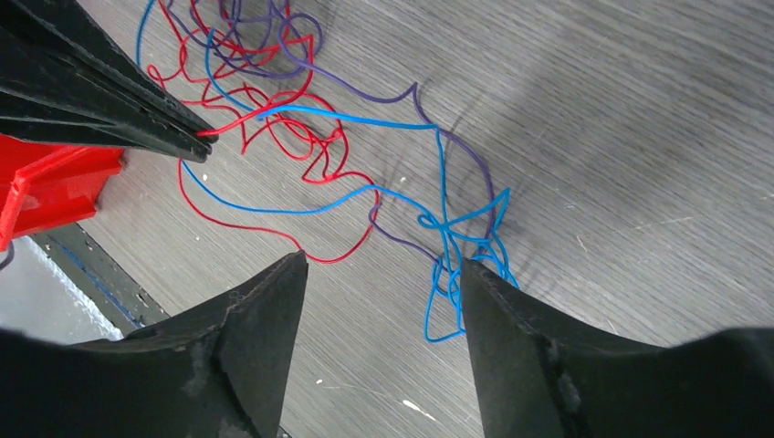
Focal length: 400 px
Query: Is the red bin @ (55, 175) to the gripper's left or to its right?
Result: Left.
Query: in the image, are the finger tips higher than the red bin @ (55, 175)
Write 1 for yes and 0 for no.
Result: 0.
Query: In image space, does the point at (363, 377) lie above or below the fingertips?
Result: Below.
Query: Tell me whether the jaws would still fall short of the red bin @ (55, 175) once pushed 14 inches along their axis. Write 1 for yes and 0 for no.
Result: 0
